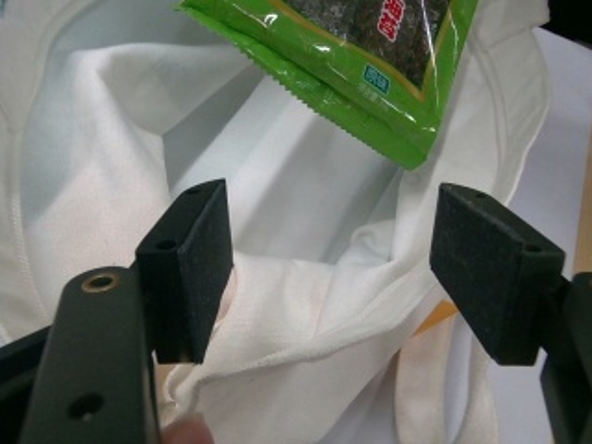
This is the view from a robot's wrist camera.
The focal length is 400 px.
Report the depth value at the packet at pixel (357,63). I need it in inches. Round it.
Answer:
6
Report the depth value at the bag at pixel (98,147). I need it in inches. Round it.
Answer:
6
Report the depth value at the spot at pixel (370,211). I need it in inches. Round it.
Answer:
9
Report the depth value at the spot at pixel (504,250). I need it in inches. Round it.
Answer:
3
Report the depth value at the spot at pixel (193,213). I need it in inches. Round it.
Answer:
4
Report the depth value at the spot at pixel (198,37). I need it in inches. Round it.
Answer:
9
